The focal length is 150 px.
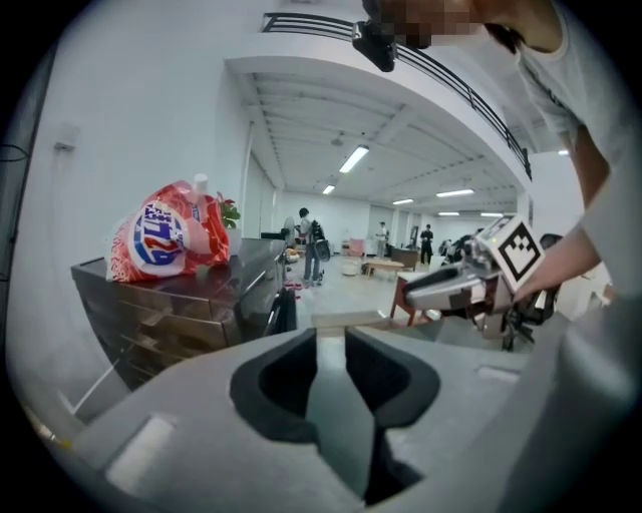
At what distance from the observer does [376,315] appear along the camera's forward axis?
5.844 ft

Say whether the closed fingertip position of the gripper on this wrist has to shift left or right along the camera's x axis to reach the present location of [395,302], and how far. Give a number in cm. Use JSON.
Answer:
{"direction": "right", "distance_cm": 81.4}

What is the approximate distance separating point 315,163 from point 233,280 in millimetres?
3949

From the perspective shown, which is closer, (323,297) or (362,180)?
(323,297)

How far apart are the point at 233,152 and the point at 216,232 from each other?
172.9 centimetres

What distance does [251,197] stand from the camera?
2.56 metres

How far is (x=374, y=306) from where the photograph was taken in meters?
2.14

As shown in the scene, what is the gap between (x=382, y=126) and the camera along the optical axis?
5.769 feet

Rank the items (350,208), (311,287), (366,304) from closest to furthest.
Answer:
(366,304) → (311,287) → (350,208)

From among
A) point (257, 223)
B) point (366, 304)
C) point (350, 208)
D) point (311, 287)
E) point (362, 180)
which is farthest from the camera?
point (350, 208)

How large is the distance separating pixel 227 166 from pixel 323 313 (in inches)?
79.33

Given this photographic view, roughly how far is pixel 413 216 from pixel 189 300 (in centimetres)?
585.6

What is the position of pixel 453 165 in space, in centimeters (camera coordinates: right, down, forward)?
(251.4, -173.5, 213.4)

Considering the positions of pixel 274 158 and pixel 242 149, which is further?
pixel 274 158

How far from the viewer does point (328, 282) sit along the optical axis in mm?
2951

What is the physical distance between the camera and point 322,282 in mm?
2956

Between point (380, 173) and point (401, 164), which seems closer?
point (401, 164)

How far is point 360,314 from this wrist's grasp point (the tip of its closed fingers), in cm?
189.0

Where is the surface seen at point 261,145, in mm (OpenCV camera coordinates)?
(-1154, -2007, 2297)

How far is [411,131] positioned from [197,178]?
2728 millimetres

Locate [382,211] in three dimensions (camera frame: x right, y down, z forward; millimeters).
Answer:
(2000, -1477, 4880)

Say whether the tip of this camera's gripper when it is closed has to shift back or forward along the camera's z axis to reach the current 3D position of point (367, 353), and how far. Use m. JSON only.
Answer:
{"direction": "back", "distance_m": 0.030}

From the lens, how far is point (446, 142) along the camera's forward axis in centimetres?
161.9

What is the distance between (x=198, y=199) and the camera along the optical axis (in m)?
0.19

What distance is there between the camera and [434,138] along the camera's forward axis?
1645 millimetres

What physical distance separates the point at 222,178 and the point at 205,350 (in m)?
1.60

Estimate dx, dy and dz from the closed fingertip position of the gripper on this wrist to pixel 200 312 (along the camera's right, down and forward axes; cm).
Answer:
(-15.7, 1.6, 3.5)
